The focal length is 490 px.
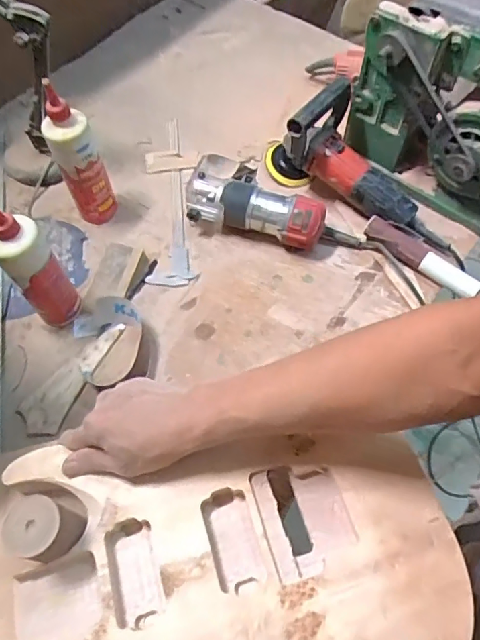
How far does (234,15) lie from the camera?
1.014 m

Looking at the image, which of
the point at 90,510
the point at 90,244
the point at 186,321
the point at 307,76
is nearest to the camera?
the point at 90,510

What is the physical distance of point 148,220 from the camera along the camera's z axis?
0.822 metres

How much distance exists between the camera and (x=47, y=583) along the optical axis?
0.428 meters

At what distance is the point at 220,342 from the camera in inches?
27.95

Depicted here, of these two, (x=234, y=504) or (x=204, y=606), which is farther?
(x=234, y=504)

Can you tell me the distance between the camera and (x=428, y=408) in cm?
35.4

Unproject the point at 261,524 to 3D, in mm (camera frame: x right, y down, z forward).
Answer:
(19, 179, 434)

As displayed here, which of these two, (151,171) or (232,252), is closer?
(232,252)

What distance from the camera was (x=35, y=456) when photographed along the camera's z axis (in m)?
0.476

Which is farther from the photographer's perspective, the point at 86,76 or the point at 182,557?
the point at 86,76

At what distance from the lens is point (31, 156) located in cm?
83.1

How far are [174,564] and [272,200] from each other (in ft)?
1.735

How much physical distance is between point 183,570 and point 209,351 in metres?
0.332

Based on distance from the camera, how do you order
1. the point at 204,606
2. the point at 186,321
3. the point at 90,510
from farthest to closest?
the point at 186,321, the point at 90,510, the point at 204,606

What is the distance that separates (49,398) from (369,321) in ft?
1.529

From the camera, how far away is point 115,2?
1.005m

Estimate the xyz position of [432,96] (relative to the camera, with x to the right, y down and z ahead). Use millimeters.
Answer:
(269, -311, 689)

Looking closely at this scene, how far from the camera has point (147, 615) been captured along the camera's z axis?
417 mm

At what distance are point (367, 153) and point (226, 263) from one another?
12.71 inches

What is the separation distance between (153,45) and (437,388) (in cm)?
98.6

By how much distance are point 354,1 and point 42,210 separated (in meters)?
0.702

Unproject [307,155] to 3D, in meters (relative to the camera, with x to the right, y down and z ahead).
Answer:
(0.106, -0.258, 0.775)
